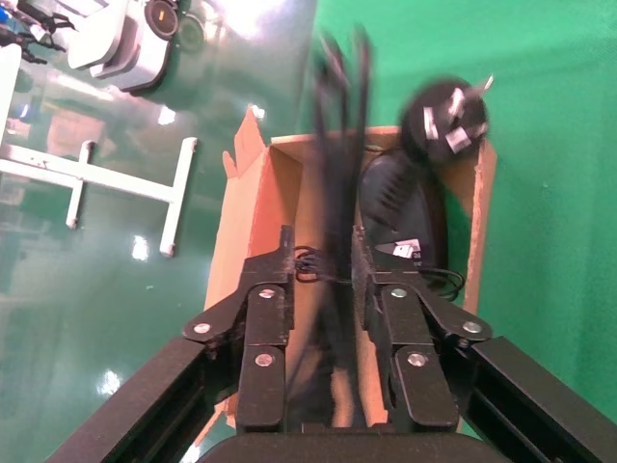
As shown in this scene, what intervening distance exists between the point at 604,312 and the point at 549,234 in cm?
5.5

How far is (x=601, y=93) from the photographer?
0.268m

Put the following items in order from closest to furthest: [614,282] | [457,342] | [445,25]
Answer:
[457,342]
[614,282]
[445,25]

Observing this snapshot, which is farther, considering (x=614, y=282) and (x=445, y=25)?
(x=445, y=25)

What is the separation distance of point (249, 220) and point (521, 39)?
0.251 m

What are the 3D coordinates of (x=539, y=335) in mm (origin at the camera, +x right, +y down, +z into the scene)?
(147, 66, 268)

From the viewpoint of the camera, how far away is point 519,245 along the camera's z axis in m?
0.283

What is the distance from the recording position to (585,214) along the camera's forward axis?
10.39 inches

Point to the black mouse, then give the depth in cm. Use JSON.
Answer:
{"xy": [390, 198], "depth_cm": 29.2}

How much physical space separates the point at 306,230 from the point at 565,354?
0.721 ft

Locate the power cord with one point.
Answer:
[342,125]

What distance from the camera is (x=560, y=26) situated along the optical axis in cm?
28.8

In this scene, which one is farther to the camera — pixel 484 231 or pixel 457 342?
pixel 484 231

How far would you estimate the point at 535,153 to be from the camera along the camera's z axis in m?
0.285

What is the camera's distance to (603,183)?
0.857 feet

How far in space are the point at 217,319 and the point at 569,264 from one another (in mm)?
244

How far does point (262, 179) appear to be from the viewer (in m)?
0.371

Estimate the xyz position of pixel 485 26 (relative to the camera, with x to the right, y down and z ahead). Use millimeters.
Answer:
(132, -154, 317)

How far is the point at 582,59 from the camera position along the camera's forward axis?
0.910ft
